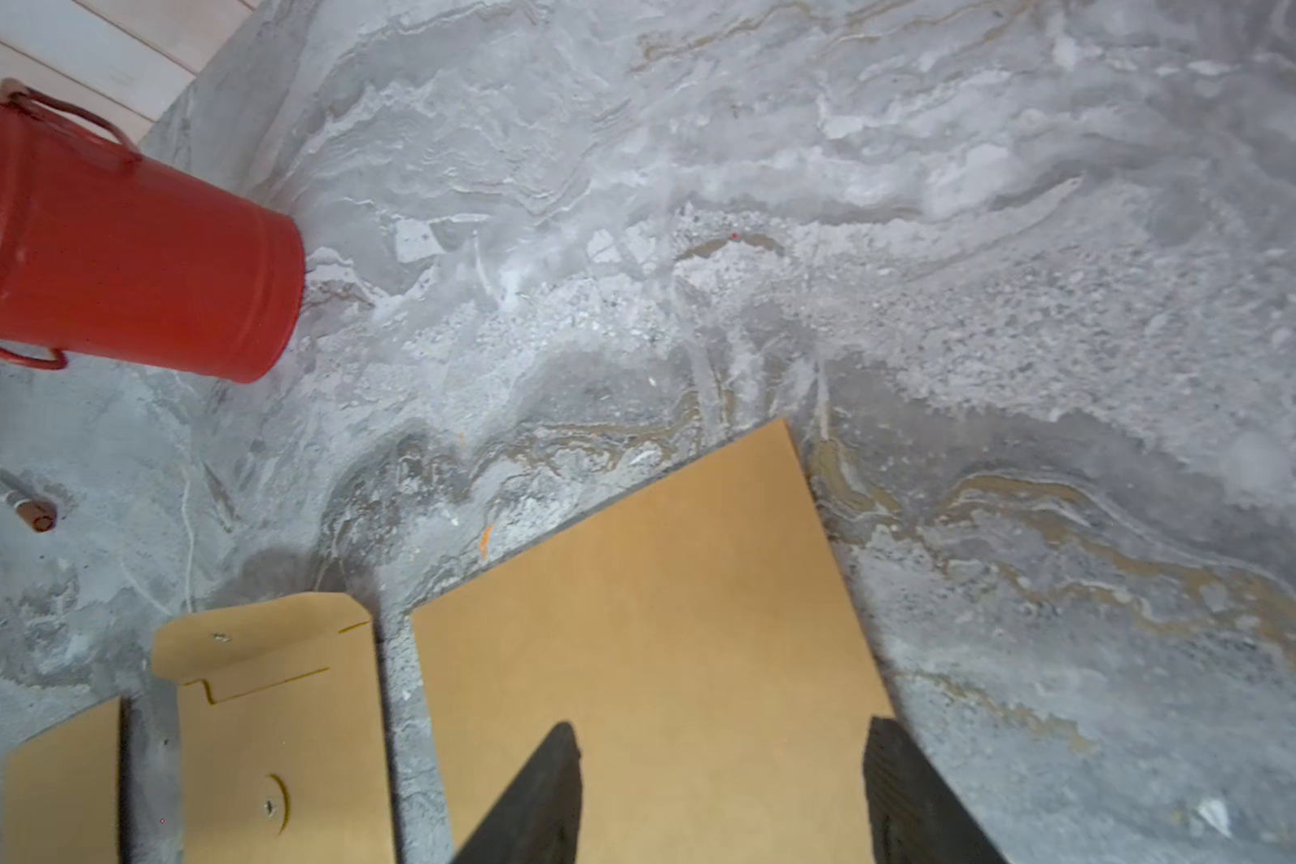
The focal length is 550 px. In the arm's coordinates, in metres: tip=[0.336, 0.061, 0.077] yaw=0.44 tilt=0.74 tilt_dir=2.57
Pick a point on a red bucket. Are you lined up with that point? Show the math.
Red bucket: at (133, 264)
Spot straight below the gripper: (829, 673)
Gap right in the image: about -0.284 m
Gap up in the image: about 0.139 m
Image right, in the arm's axes = (cos(yaw), sin(yaw)) = (cos(0.44), sin(0.44)) = (0.905, 0.426)
Image up, in the arm's axes = (-sin(yaw), cos(yaw)) = (-0.426, 0.905)
Move = gap right * image right + gap up * image up = -0.284 * (0.905, 0.426) + 0.139 * (-0.426, 0.905) = (-0.316, 0.005) m
Goal = tip + move = (0.336, 0.061) + (-0.316, 0.005) = (0.020, 0.066) m
Length of the move = sqrt((-0.316)^2 + 0.005^2) = 0.316 m
Lined up (within 0.02 m)? 0.316 >= 0.02, so no
